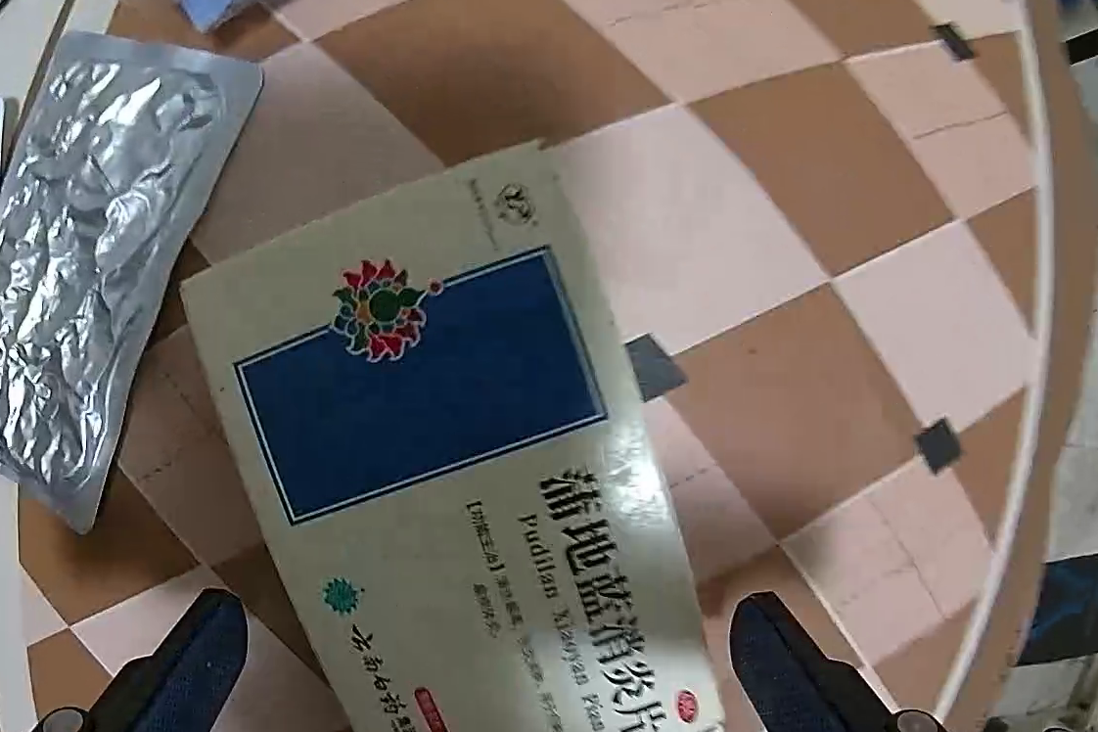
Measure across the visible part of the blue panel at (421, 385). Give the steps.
Actual span ≈ 5.5 cm
Endpoints: (260, 441), (577, 331)
Apparent span = √((577 − 260)² + (441 − 331)²) = 336 px
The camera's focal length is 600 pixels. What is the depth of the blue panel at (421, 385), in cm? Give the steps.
Distance from the camera = focal length × actual span ÷ apparent span = 600 × 5.5 ÷ 336 = 9.8 cm
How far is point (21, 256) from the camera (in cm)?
10.6
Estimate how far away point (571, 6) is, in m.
0.10
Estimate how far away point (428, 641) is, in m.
0.10
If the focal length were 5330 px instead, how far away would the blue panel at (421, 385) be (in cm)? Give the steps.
Distance from the camera = focal length × actual span ÷ apparent span = 5330 × 5.5 ÷ 336 = 87.2 cm
